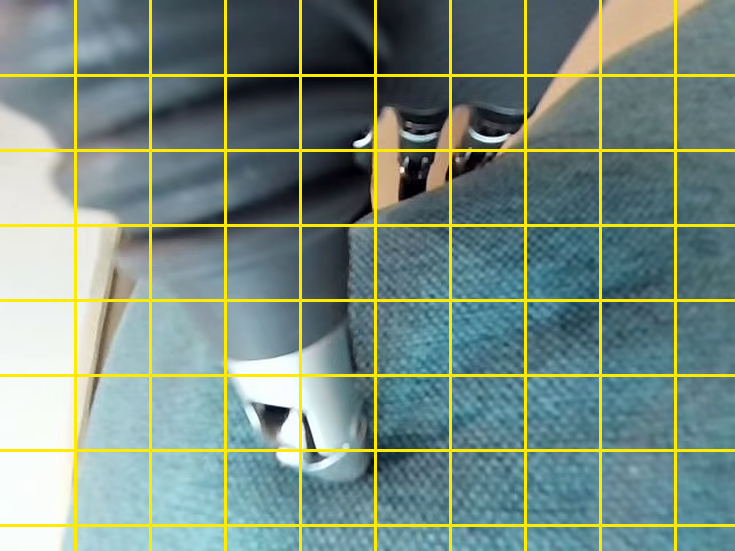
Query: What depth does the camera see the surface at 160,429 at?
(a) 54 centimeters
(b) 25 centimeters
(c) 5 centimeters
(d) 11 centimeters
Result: (d)
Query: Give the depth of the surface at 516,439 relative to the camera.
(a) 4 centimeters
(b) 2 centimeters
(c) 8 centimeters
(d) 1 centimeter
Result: (c)
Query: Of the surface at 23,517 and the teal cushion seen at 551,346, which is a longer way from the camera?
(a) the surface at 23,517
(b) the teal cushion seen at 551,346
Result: (a)
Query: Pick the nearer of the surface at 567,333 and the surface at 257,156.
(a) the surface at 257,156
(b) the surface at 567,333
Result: (a)
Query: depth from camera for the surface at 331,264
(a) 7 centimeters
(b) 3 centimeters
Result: (a)
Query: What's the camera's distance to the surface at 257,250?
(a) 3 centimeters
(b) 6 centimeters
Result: (b)
